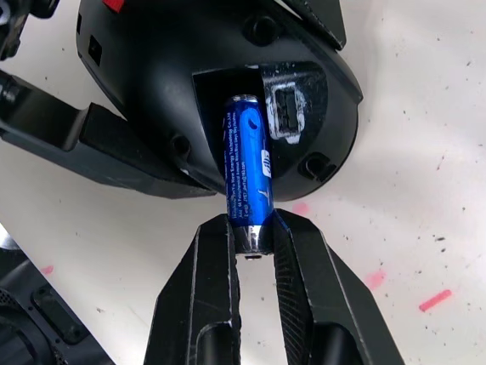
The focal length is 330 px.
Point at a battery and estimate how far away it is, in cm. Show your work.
Location: (248, 176)
Endpoints: (242, 95), (253, 254)
Size in the image = sqrt((253 - 242)**2 + (254 - 95)**2) = 159 px
Real size ~ 4.7 cm
Depth = focal length * real size / size in the image = 330 * 4.7 / 159 = 9.8 cm
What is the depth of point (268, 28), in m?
0.088
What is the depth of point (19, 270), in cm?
30.0
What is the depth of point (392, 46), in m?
0.101
